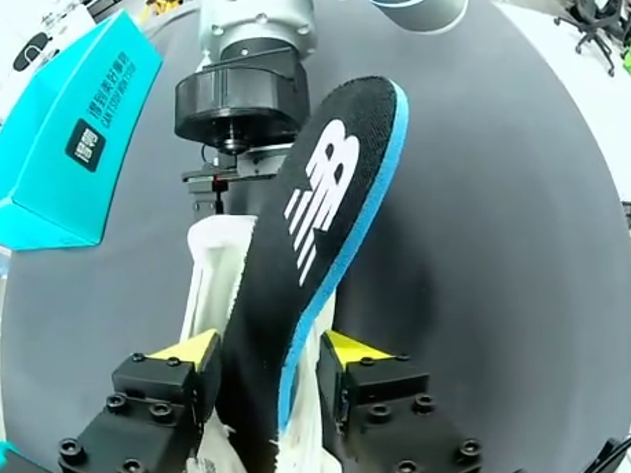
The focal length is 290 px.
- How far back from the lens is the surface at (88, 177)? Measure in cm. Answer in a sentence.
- Relative to the camera, the surface at (88, 177) sits at a depth of 27 cm.
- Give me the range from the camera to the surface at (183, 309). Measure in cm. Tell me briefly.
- The surface at (183, 309) sits 25 cm from the camera.
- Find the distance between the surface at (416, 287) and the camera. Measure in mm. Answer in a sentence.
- From the viewpoint of this photo, the surface at (416, 287) is 226 mm away.
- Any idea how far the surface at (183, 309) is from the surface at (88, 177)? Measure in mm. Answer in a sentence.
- The actual distance between the surface at (183, 309) and the surface at (88, 177) is close to 208 mm.
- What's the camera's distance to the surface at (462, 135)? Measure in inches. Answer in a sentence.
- The camera is separated from the surface at (462, 135) by 10 in.
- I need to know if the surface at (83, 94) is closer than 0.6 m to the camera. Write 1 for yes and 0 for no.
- 1
